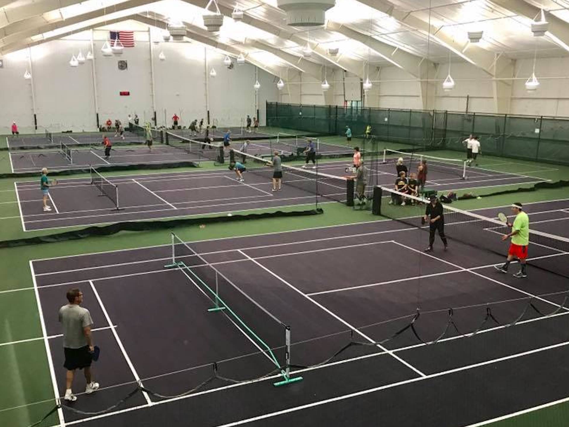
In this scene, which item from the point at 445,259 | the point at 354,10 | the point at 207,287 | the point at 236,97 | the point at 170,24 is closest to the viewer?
the point at 207,287

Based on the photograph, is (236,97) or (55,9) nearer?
(55,9)

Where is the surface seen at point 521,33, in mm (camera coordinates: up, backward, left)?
(9943, -31147, -13060)

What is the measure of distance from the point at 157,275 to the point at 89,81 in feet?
159

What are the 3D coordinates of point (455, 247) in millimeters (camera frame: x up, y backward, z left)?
(-1023, -16798, -5093)

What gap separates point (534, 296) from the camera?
42.3 feet

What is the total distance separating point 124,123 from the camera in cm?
5968

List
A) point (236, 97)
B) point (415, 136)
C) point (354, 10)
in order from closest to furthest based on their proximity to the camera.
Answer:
point (354, 10) → point (415, 136) → point (236, 97)

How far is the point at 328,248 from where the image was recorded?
55.5 feet

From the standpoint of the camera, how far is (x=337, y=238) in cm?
1793

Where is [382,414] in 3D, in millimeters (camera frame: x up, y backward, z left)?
(-2933, -8178, -1433)

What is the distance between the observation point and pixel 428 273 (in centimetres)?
1449

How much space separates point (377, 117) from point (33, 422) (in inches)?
1756

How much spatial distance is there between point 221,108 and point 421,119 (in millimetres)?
27484

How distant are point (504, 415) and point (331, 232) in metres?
11.0

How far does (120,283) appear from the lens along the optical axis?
13.8m

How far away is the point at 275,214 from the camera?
20.8 m

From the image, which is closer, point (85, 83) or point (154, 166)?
point (154, 166)

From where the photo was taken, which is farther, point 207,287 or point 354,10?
point 354,10

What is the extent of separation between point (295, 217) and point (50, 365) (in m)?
12.4

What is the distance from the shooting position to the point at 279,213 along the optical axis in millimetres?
20957

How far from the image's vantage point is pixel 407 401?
8.52 m

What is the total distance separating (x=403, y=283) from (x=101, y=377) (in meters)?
7.54
